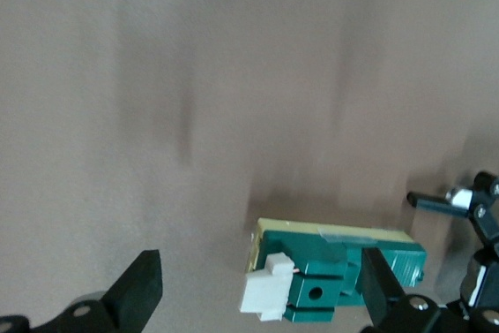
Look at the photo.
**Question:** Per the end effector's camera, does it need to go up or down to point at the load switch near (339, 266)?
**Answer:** down

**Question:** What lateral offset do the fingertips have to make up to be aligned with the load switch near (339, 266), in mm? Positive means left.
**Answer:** -43

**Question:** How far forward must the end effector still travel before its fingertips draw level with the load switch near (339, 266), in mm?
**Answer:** 31

